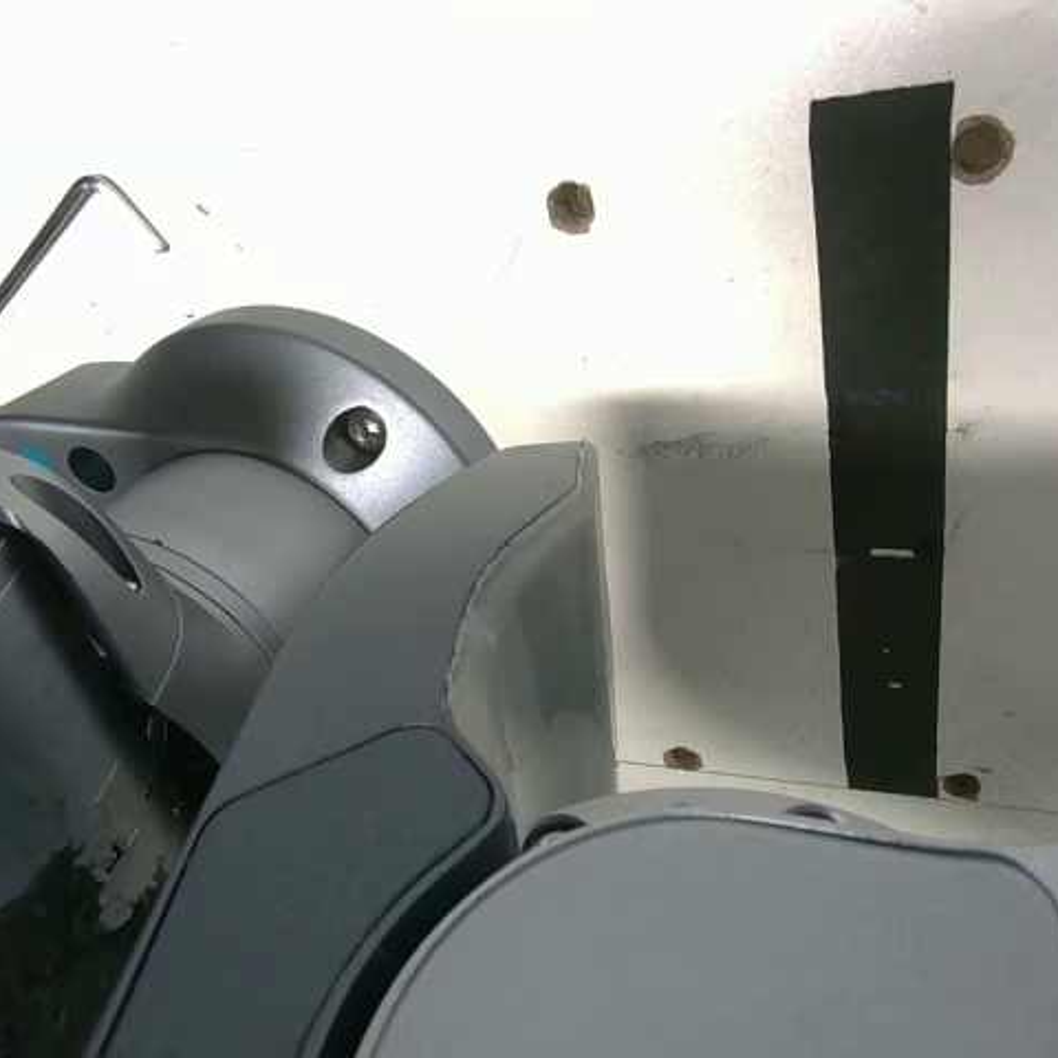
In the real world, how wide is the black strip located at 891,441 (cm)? 2.0 cm
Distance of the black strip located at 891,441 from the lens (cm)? 15.3 cm
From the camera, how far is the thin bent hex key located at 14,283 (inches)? 7.7 in
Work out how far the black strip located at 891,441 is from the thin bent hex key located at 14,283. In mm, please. 194 mm
